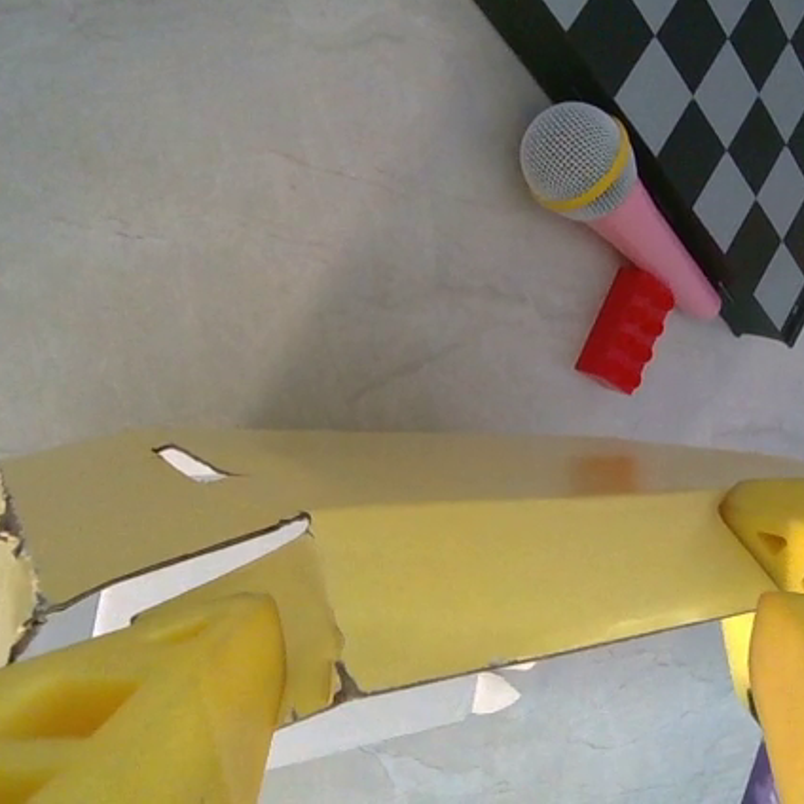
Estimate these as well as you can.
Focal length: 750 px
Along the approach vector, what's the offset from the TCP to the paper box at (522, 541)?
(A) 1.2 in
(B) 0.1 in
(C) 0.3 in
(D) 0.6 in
A
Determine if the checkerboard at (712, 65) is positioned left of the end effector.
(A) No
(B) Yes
A
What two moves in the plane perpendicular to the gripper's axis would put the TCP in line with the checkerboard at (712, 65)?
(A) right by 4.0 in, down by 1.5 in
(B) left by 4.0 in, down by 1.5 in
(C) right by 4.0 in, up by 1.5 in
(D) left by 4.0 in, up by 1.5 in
C
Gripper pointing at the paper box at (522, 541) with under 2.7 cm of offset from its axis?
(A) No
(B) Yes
B
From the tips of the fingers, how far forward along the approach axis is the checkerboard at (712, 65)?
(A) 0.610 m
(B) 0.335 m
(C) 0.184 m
B
